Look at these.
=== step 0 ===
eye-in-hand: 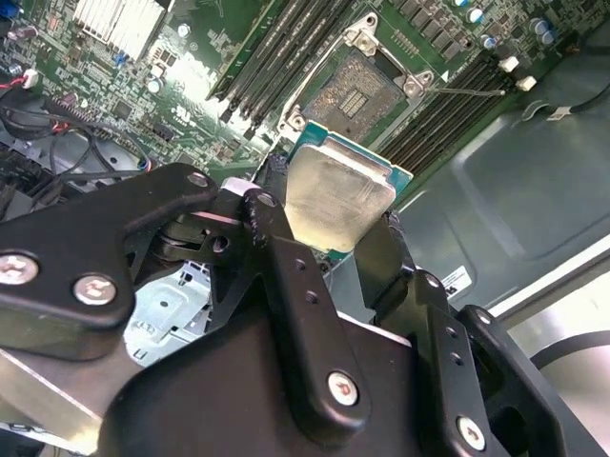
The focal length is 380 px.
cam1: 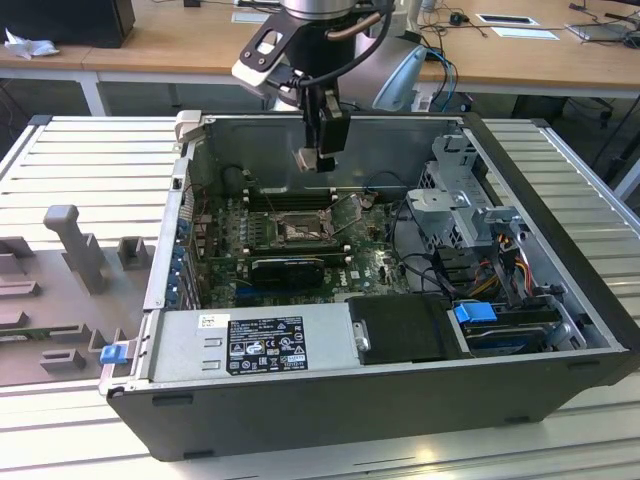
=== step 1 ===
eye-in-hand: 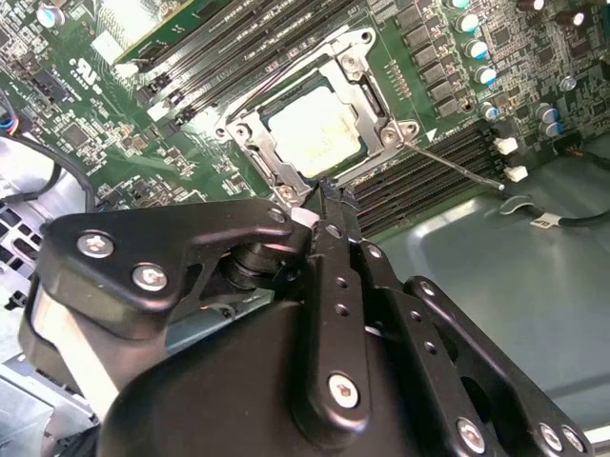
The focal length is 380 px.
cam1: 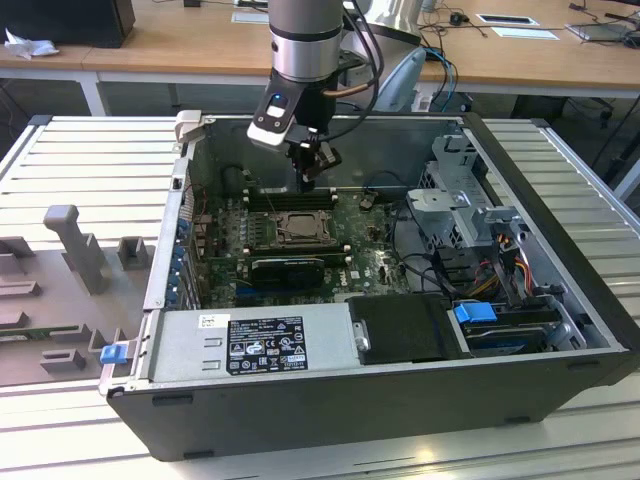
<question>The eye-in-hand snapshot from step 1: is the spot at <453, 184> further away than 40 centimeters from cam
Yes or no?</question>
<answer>no</answer>
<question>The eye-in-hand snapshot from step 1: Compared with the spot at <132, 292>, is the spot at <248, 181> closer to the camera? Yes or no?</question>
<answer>no</answer>
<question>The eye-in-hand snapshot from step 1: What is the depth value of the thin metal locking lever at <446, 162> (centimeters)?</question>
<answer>22.3 centimeters</answer>
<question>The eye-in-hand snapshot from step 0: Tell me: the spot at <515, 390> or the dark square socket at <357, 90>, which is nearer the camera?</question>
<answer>the spot at <515, 390></answer>
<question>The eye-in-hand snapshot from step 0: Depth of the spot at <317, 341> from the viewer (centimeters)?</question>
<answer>6.8 centimeters</answer>
